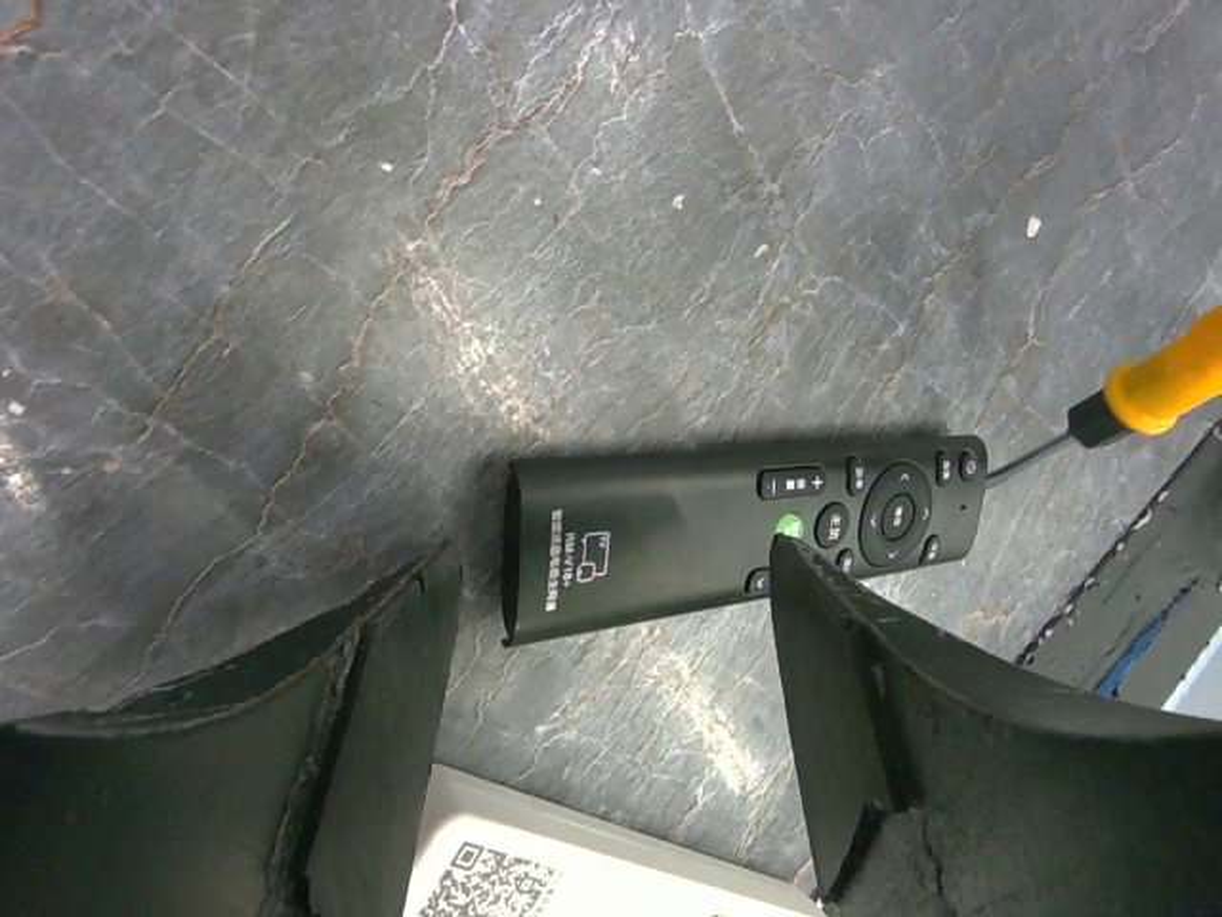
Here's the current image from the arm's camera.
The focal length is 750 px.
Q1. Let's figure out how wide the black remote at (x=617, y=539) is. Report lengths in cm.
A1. Probably around 3.7 cm.

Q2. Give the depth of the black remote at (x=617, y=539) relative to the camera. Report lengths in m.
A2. The depth is 0.157 m.

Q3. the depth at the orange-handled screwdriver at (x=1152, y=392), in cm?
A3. Close to 18.1 cm.

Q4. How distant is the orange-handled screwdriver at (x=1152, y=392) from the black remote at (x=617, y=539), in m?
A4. Around 0.137 m, point to point.

